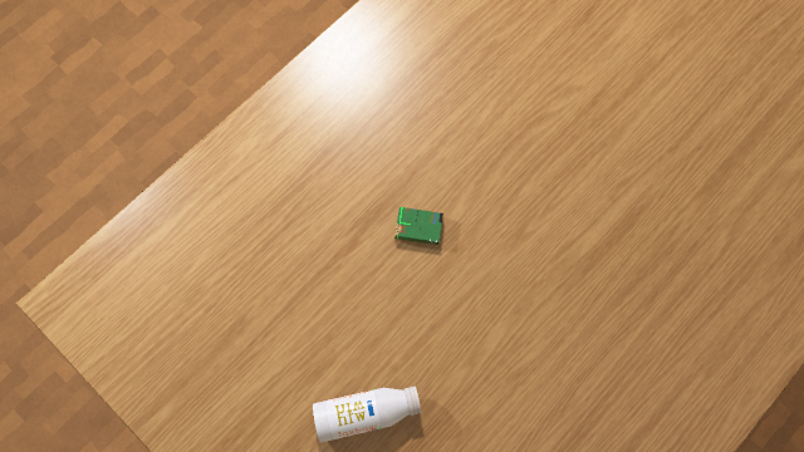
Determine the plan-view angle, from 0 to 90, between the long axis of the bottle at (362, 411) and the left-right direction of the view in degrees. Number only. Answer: 13
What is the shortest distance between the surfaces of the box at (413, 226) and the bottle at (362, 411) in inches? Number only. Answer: 6.7
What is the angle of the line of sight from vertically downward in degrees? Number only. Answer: 14
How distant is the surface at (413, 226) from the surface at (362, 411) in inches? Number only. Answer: 8.8
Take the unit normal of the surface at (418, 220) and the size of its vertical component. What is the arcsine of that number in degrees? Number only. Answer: 90
